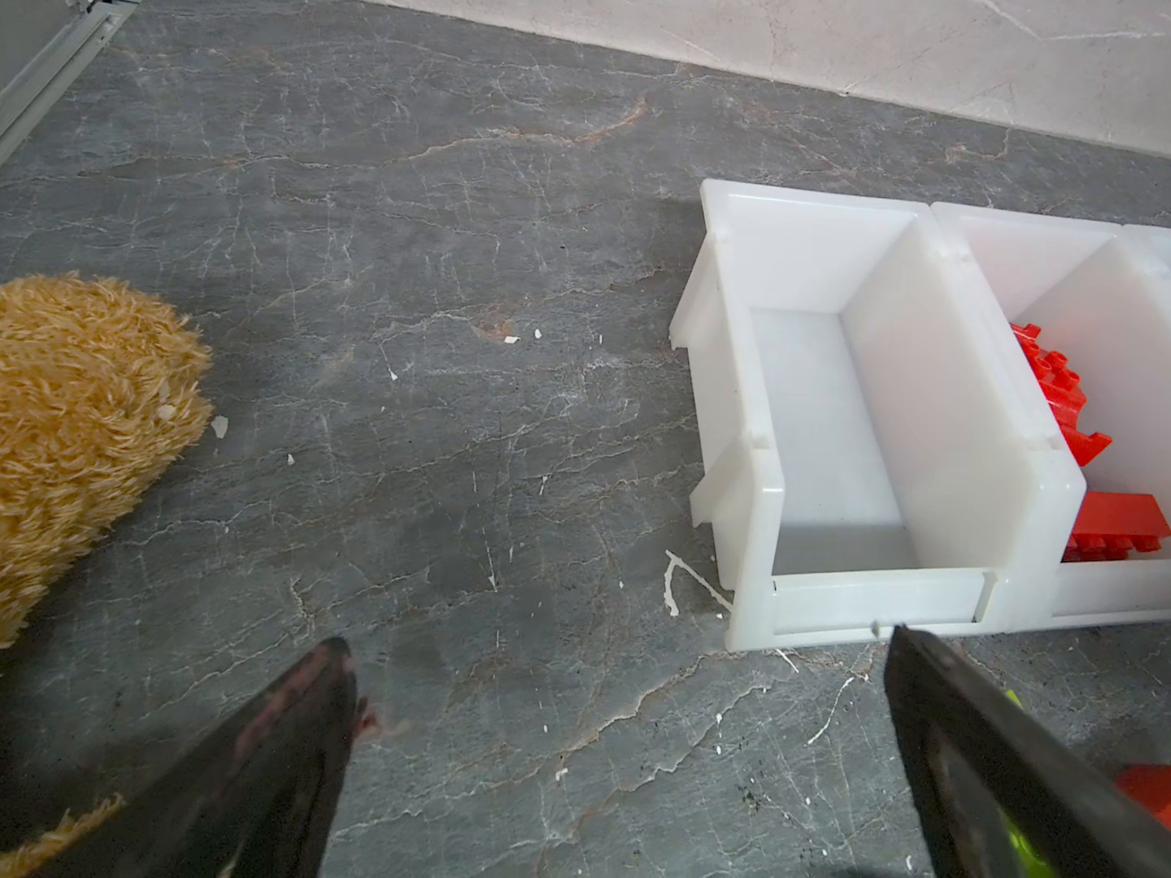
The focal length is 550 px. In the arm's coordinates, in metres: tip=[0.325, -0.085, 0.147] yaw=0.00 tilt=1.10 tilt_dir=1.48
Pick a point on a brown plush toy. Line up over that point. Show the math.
Brown plush toy: at (24, 405)
Where the gripper would land: (564, 737)
Gap right in the picture ≈ -0.159 m
Gap up in the picture ≈ 0.065 m
Picture right, in the arm's axes = (cos(yaw), sin(yaw)) = (cos(0.00), sin(0.00)) = (1.000, 0.000)
Picture up, in the arm's axes = (-sin(yaw), cos(yaw)) = (0.000, 1.000)
Move = gap right * picture right + gap up * picture up = -0.159 * (1.000, 0.000) + 0.065 * (0.000, 1.000) = (-0.159, 0.065) m
Target = tip + move = (0.325, -0.085) + (-0.159, 0.065) = (0.166, -0.020) m
Length of the move = sqrt((-0.159)^2 + 0.065^2) = 0.172 m
Lined up to begin with (within 0.02 m)? 0.172 >= 0.02, so no
